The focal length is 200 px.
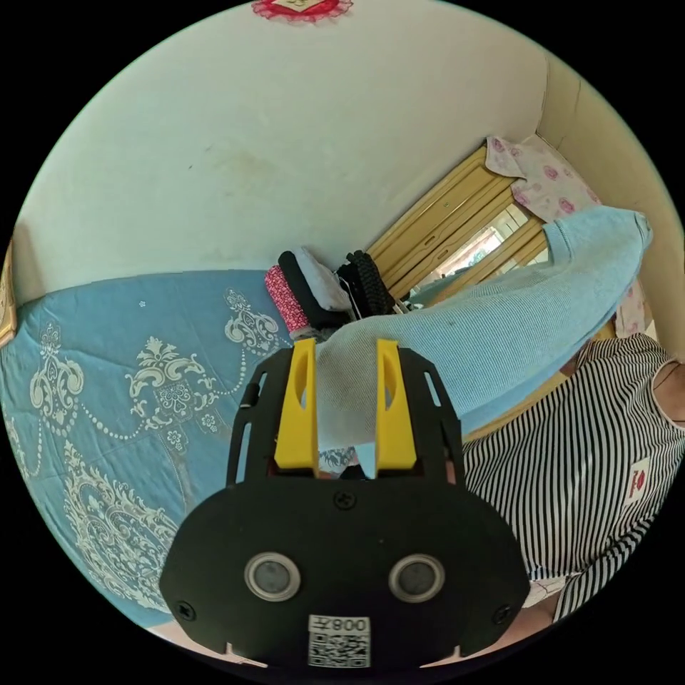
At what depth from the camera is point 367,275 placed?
1.226 m

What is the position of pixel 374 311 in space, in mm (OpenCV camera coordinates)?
(190, -241, 1258)

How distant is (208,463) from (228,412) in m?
0.198

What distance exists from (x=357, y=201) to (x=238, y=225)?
705mm

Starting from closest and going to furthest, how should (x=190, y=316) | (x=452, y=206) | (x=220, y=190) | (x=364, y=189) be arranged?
(x=220, y=190) < (x=190, y=316) < (x=364, y=189) < (x=452, y=206)

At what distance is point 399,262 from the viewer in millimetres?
1579

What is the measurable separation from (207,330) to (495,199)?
213.5 centimetres

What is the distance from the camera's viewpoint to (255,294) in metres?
1.011

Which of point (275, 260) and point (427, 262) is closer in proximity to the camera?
point (275, 260)

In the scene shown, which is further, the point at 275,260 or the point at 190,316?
the point at 275,260

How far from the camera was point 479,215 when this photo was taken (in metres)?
1.174

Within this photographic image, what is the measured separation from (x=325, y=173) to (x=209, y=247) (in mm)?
639

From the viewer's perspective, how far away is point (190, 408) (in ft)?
1.748

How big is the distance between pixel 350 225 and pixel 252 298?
0.807 meters

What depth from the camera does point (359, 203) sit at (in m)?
1.035

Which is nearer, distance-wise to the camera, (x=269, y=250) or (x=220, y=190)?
(x=220, y=190)

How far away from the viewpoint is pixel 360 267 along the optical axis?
3.988 ft

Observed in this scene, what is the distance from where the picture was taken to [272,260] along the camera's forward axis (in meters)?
1.102

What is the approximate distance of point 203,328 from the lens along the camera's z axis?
70.5 centimetres

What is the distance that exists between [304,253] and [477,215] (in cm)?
141.7

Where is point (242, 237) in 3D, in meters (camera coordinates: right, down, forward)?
(-0.498, -0.543, 0.809)

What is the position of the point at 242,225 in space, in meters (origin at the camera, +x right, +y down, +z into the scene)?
(-0.474, -0.569, 0.744)

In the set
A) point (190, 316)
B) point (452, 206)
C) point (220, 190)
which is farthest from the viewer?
point (452, 206)
